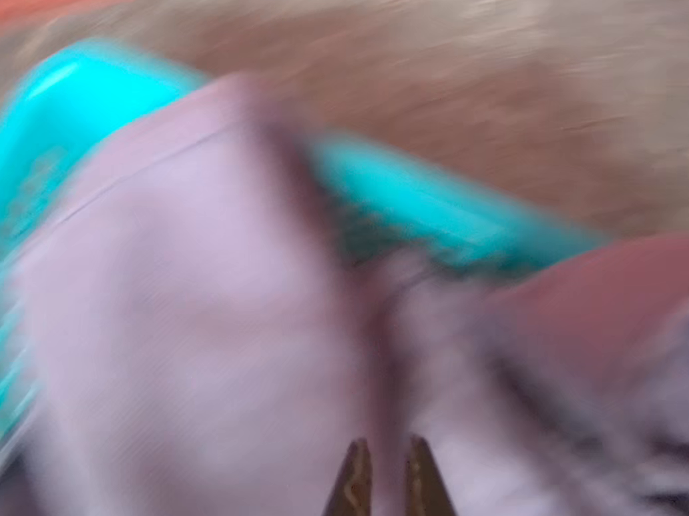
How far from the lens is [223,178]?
0.527ft

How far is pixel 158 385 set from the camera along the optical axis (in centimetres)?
15.5

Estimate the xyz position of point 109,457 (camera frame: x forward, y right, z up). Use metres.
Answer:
(0.152, -0.072, -0.057)

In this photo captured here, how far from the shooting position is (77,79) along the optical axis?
22.2 centimetres

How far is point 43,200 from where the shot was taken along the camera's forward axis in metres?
0.245

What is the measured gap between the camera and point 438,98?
0.876ft

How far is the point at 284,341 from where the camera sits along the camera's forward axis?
0.150 metres

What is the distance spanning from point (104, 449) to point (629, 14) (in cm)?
31.7

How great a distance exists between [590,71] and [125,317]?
25.8 cm

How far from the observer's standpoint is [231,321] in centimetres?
15.5

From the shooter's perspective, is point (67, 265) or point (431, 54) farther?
point (431, 54)

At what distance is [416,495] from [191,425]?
0.307 feet

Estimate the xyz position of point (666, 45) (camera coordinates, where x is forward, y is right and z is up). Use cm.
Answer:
(22.9, 18.2, 11.1)

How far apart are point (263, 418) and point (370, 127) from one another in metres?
0.185

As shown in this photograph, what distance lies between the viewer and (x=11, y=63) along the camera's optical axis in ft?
1.299

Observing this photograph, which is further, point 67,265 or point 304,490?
point 67,265

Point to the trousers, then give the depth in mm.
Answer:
(177, 309), 158 mm

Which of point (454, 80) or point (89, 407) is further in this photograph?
point (454, 80)
